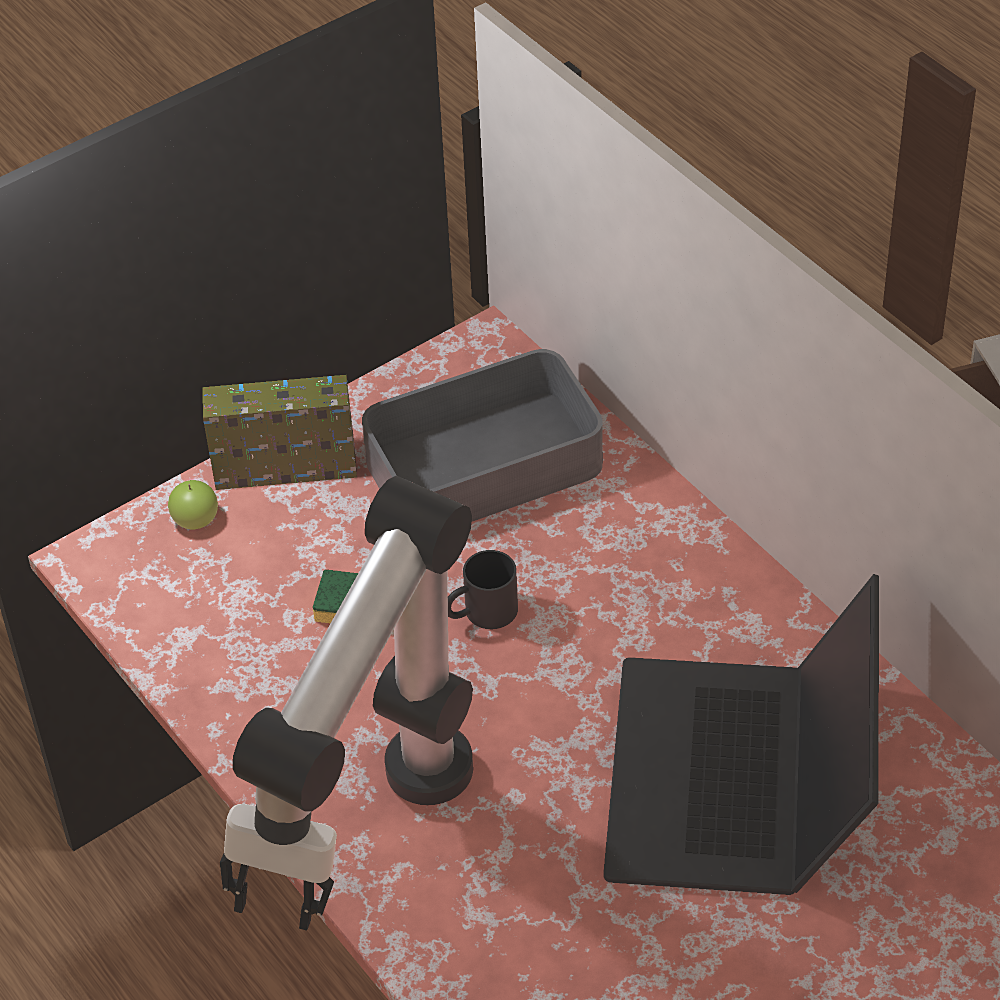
From the lens, the laptop at [746, 763] is about 3.22 m away.
From the lens, the mug at [488, 590] is about 3.34 m away.
From the lens, the box at [279, 432] is about 3.51 m away.
From the lens, the bin at [490, 434] is about 3.64 m away.
